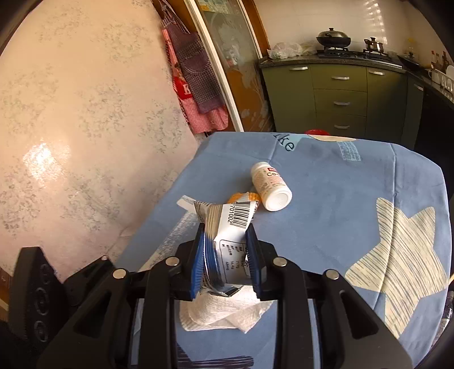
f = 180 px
Q1. Given the bottle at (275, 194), is the cloth at (366, 201) left or right of it in the image?
A1. right

Q2. If the fingers spread to 0.08 meters, is the bottle narrow enough for them? Yes or no?
A2. yes

